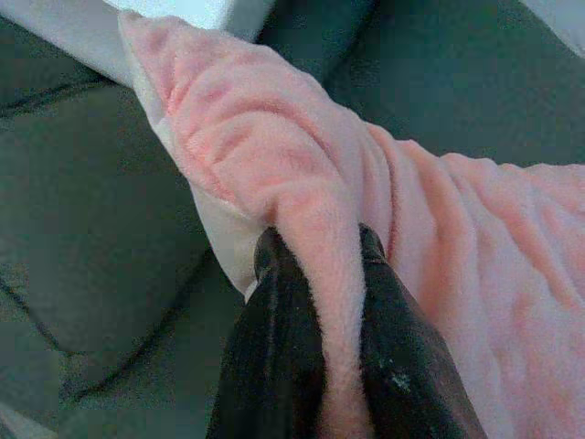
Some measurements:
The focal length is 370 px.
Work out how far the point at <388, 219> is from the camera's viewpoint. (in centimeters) 11.5 cm
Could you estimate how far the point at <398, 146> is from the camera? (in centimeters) 13.2 cm
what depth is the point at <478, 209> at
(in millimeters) 137 mm
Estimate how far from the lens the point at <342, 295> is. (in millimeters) 62 mm
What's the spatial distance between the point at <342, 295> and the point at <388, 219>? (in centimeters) 5.8 cm
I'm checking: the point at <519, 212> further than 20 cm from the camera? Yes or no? no
